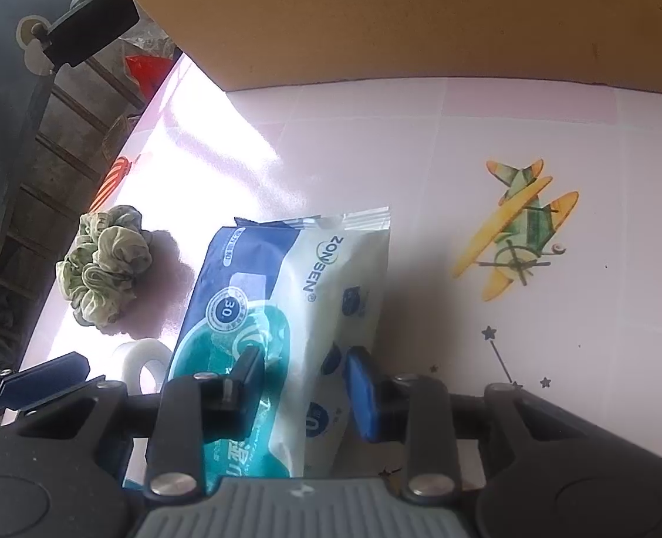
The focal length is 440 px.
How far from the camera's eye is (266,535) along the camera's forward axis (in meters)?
0.055

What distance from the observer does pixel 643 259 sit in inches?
7.21

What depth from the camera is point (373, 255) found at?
6.46 inches

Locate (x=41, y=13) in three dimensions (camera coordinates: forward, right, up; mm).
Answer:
(974, -883, 798)

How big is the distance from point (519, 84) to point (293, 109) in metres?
0.168

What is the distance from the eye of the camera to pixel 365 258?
0.162 meters

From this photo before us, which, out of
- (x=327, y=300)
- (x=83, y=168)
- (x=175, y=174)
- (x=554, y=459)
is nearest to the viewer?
(x=554, y=459)

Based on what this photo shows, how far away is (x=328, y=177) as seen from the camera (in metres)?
0.287

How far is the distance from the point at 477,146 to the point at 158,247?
0.253 m

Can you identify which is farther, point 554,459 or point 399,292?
point 399,292

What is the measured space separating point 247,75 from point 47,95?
119.7cm

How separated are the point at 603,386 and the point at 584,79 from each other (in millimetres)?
172

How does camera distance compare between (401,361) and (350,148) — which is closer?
(401,361)

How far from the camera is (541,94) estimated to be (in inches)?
9.10

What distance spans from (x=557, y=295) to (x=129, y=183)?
1.253ft

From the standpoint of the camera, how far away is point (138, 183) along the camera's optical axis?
0.387 m

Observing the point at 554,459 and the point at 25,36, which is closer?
the point at 554,459

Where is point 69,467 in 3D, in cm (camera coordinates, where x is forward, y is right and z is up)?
(5.8, -4.3, -3.3)

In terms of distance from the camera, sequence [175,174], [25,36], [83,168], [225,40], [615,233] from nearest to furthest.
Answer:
[615,233] → [225,40] → [175,174] → [25,36] → [83,168]

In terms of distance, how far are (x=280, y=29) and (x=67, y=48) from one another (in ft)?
2.576

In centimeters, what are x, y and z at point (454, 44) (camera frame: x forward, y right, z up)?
(22.7, 7.4, 13.1)

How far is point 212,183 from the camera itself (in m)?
0.335

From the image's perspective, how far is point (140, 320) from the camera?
31.4 centimetres
